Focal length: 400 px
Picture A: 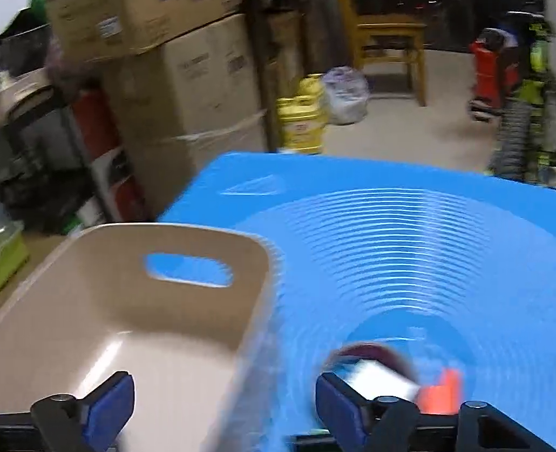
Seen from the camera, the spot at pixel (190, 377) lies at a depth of 34 centimetres.
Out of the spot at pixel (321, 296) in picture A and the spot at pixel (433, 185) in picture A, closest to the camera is the spot at pixel (321, 296) in picture A.
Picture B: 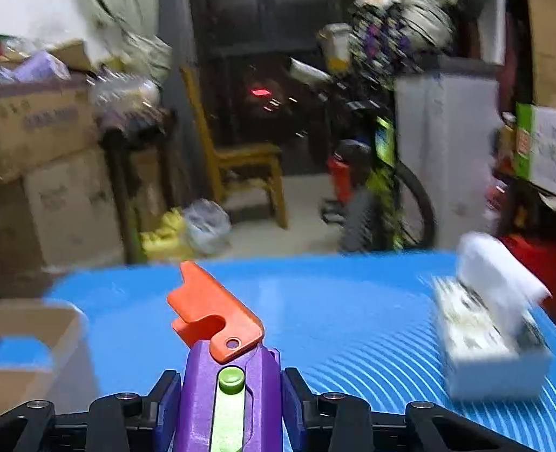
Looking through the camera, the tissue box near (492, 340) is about 28 centimetres away.
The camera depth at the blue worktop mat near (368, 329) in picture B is 41 centimetres.
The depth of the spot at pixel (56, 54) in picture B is 106 centimetres.
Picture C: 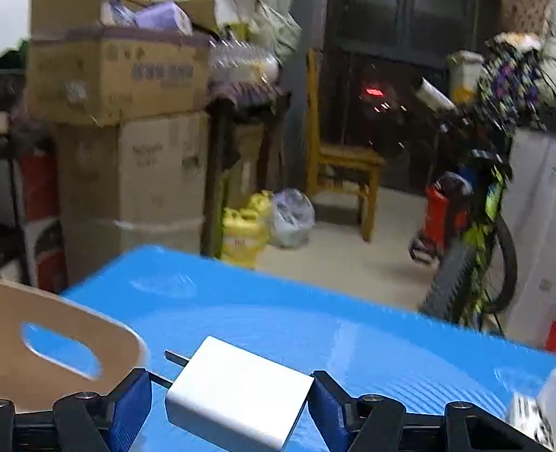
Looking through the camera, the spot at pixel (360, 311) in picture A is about 38 centimetres away.
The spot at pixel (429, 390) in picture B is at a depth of 31 centimetres.
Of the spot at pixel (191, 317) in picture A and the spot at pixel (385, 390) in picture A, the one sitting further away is the spot at pixel (191, 317) in picture A.
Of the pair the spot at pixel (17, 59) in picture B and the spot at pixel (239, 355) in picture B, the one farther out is the spot at pixel (17, 59) in picture B.
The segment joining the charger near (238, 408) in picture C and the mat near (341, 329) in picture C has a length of 39 centimetres.
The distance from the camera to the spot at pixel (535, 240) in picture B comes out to 106 centimetres.
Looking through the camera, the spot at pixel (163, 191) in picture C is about 109 centimetres away.
